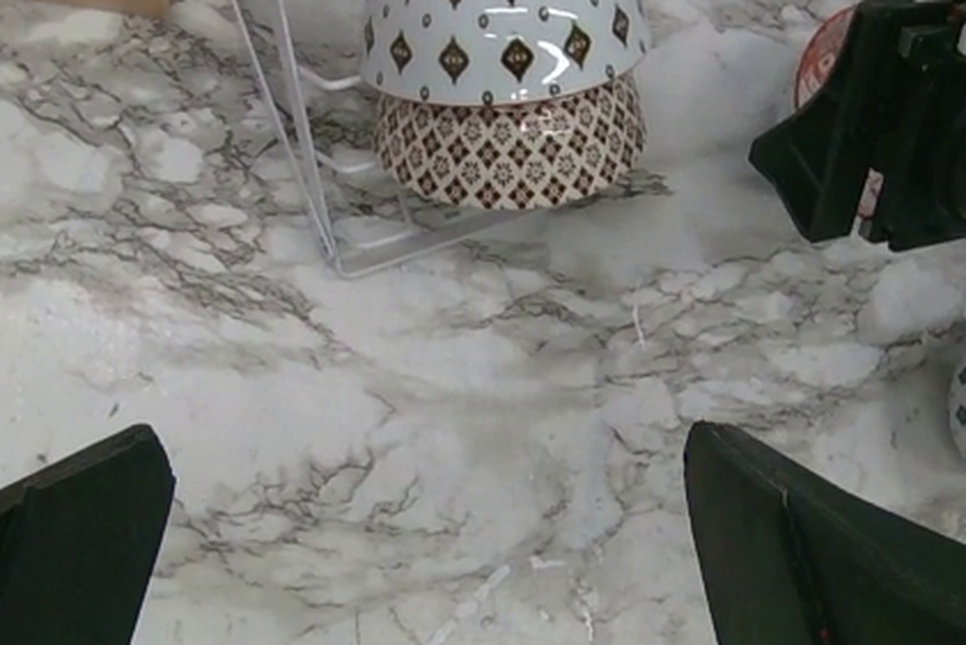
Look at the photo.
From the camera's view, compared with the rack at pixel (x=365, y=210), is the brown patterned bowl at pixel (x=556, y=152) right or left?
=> Right.
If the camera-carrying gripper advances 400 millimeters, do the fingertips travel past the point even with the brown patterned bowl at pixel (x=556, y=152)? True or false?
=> True.
